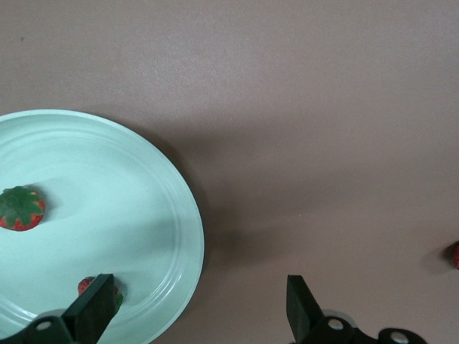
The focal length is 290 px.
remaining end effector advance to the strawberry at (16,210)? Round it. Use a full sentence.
In the gripper's forward direction, the gap from the tips to the strawberry at (16,210) measures 4 cm.

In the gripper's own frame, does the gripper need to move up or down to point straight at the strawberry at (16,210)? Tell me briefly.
The gripper should go up.

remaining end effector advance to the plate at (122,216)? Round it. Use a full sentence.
In the gripper's forward direction, the gap from the tips to the plate at (122,216) measures 6 cm.

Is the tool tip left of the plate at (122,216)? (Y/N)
N

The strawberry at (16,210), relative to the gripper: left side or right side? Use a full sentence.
To reach the strawberry at (16,210), the hand has to go left.

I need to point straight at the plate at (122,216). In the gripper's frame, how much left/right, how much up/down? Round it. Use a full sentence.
It's 7 cm to the left and 2 cm up in the gripper's frame.

